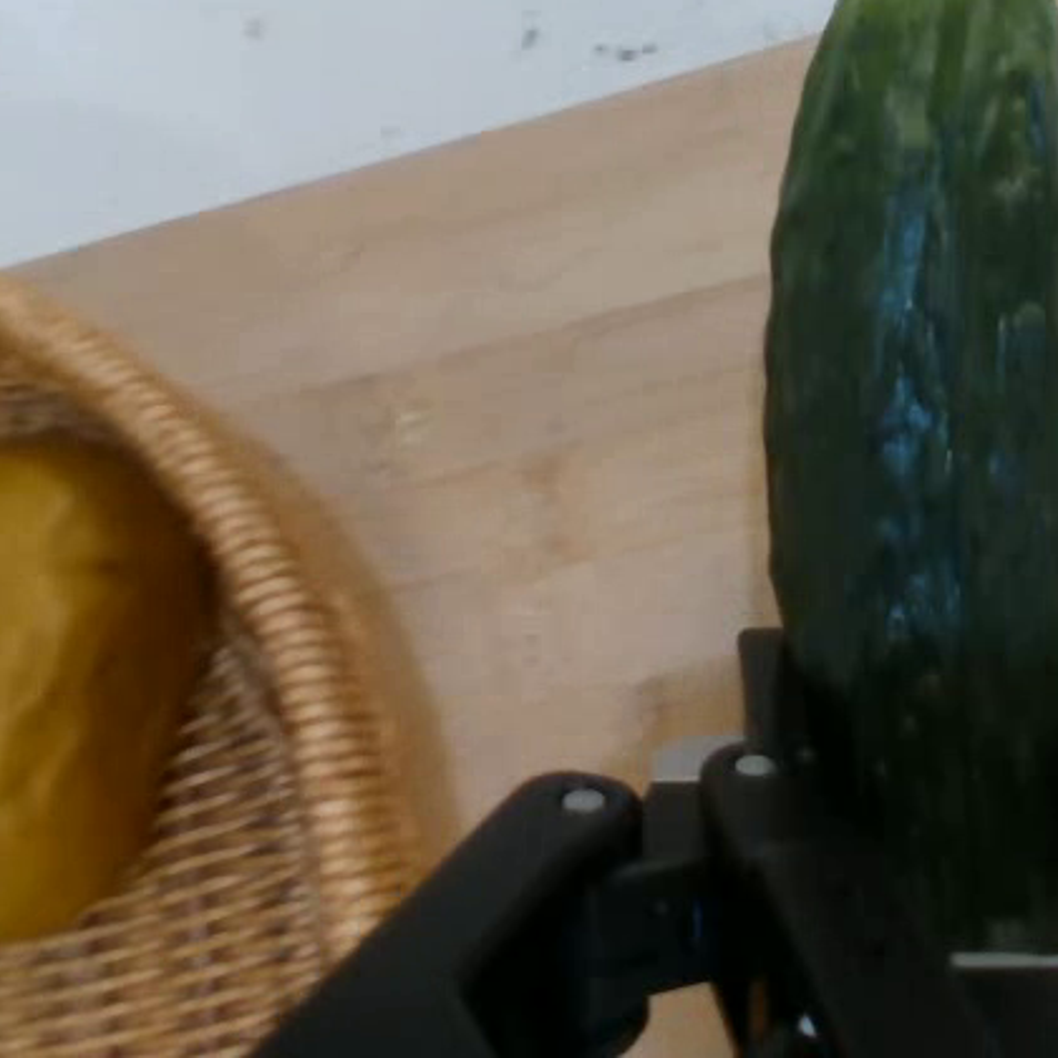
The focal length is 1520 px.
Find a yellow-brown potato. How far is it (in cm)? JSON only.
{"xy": [23, 618], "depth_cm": 26.3}
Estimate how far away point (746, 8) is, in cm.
32.5
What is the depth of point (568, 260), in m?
0.31
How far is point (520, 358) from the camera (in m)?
0.31
